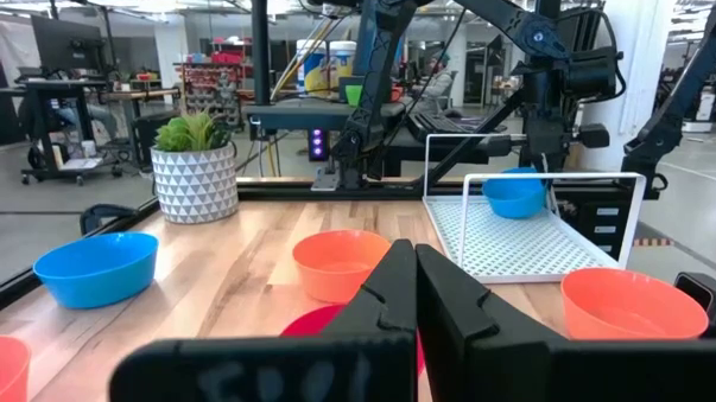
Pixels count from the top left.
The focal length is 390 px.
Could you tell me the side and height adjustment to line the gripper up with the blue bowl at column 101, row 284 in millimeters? 314 left and 177 down
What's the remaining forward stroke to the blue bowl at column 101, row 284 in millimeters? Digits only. 253
